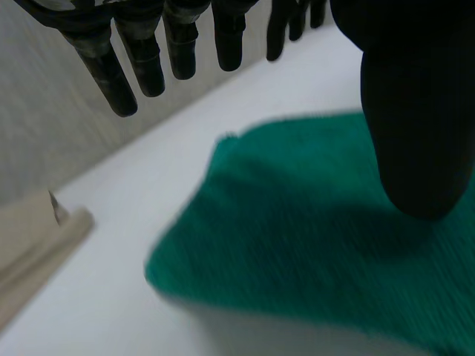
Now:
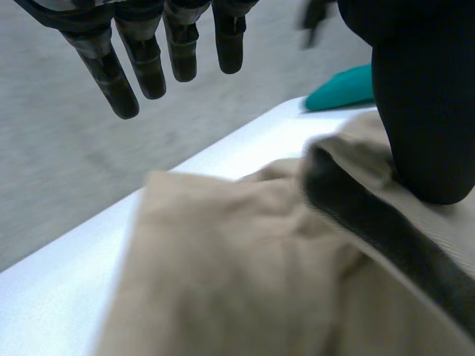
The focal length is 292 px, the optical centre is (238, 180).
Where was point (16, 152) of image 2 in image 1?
[17, 99]
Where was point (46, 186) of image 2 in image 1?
[51, 133]
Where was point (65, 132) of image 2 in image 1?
[64, 77]
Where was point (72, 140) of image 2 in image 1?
[72, 85]
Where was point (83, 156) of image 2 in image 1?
[85, 102]
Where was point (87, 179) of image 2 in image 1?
[91, 125]
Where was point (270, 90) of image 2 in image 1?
hidden
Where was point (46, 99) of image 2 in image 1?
[39, 40]
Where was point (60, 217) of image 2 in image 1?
[69, 164]
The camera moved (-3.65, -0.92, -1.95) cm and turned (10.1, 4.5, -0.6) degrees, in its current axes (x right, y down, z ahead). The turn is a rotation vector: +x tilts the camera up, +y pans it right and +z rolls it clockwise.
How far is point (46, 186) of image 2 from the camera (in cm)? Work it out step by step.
In image 1: (51, 133)
Lens distortion: small
With the camera's turn undone = (51, 133) rotated by (-10.1, -4.5, 0.6) degrees = (20, 182)
Disparity in x = 20 - 46 = -26 px
Pixels from centre = 20 - 238 = -218 px
Depth = (focal length · move right - pixels from centre · move ahead) / disparity = (292 · (-3.65) - (-218) · (-1.95)) / (-26) = (-1065.8 - 425.1) / (-26) = -1490.9 / (-26) = 57.3 cm
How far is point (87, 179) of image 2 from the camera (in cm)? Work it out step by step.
In image 1: (91, 125)
Lens distortion: small
With the camera's turn undone = (91, 125) rotated by (-10.1, -4.5, 0.6) degrees = (64, 174)
Disparity in x = 64 - 87 = -23 px
Pixels from centre = 64 - 238 = -174 px
Depth = (focal length · move right - pixels from centre · move ahead) / disparity = (292 · (-3.65) - (-174) · (-1.95)) / (-23) = (-1065.8 - 339.3) / (-23) = -1405.1 / (-23) = 61.1 cm
